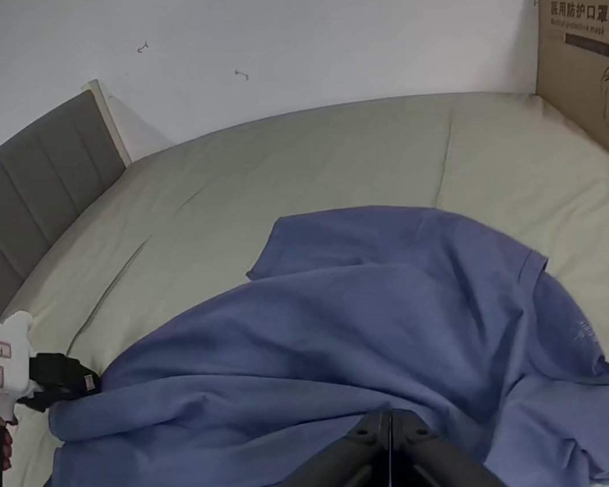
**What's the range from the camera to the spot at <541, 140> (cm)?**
Approx. 51.4 centimetres.

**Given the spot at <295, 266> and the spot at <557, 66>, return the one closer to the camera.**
The spot at <295, 266>.

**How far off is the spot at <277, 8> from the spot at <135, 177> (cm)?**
Approx. 67.4 centimetres.

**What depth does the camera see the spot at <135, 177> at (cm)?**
Approx. 100.4 centimetres.

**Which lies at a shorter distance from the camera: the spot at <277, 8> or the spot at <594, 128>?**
The spot at <594, 128>.

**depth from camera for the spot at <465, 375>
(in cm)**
Approx. 21.5 centimetres.

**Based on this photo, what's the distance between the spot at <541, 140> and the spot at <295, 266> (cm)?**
Approx. 54.6 centimetres.

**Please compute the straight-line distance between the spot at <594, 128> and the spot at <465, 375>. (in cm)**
Approx. 68.7 centimetres.

